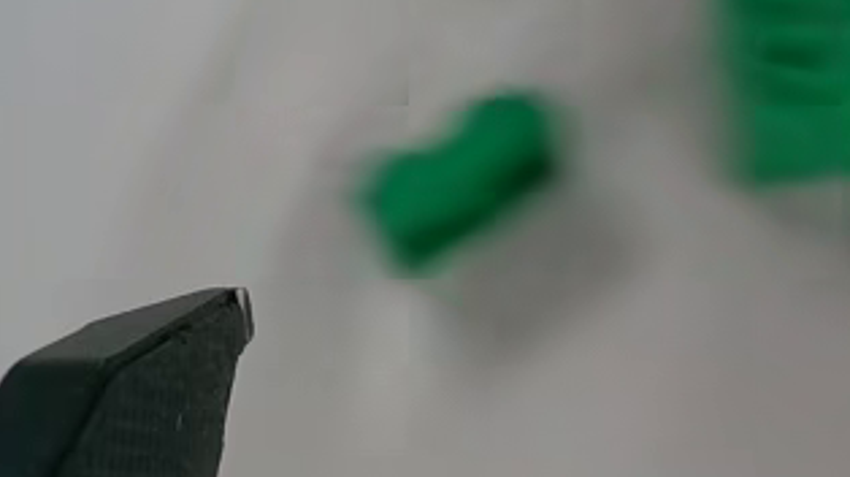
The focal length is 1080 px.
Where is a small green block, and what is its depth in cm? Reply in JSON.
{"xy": [434, 196], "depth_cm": 16.1}
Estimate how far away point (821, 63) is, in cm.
16.2
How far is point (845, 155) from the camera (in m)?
0.166
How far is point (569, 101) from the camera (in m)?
0.179
